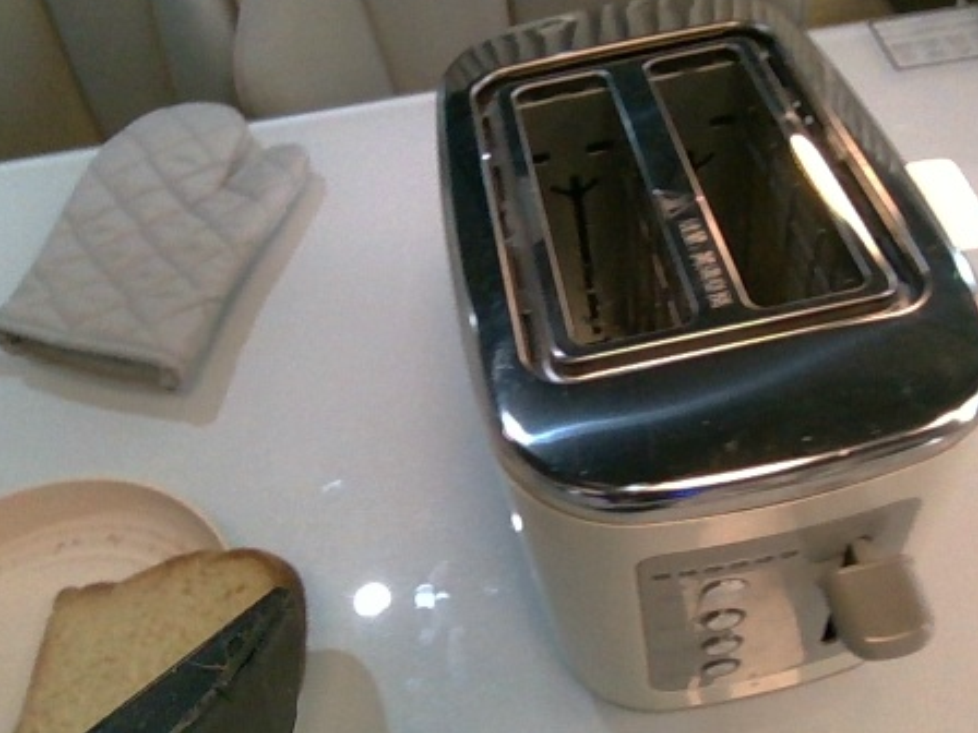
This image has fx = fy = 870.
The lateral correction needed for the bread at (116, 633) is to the left.
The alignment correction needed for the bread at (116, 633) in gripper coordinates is 21.3 cm left and 19.6 cm down.
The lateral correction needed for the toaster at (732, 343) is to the right.
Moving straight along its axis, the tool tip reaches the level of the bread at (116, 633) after 20.6 cm.
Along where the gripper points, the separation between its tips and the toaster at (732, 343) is 14.8 cm.
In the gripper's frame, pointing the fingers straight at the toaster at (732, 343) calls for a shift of 3.3 cm right and 3.1 cm down.
